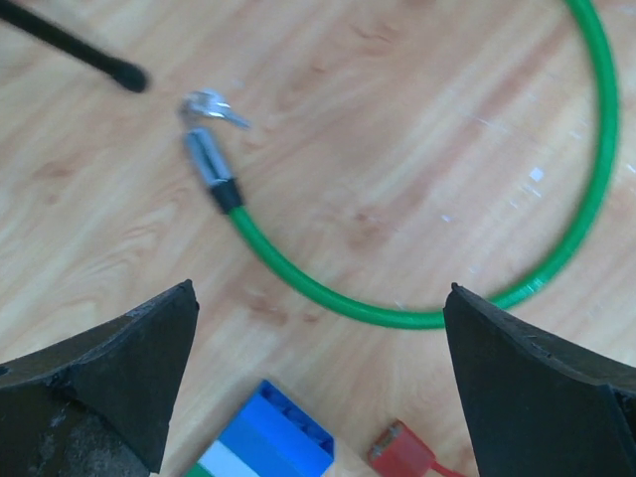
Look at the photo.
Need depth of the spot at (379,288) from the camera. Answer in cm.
29.7 cm
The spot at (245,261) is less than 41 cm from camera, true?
Yes
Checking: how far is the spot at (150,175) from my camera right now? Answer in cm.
30.6 cm
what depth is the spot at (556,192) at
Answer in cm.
29.4 cm
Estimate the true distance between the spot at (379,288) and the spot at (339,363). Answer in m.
0.058 m
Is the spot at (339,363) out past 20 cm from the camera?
Yes
